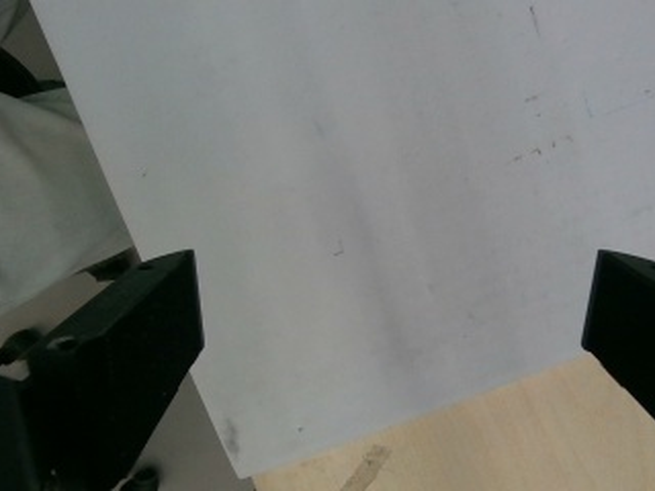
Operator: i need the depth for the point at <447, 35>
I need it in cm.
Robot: Roughly 22.3 cm
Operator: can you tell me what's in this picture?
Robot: a scuffed, whitish flat surface lies next to some pale wood, with black gripper jaws on either side and some light fabric at the left edge.
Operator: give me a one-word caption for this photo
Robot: scuffs
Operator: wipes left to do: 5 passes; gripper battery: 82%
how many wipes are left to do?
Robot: there are 5 passes left to do.
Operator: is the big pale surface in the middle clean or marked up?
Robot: it's marked up with smudges and small scuffs.
